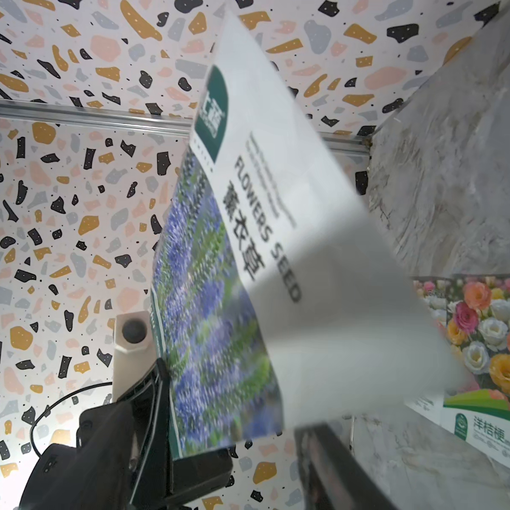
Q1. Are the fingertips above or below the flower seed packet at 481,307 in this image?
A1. below

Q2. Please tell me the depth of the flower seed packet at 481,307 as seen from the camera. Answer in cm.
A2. 32.4 centimeters

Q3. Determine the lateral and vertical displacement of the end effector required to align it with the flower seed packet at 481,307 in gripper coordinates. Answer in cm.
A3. 30.2 centimeters to the right / 10.8 centimeters down

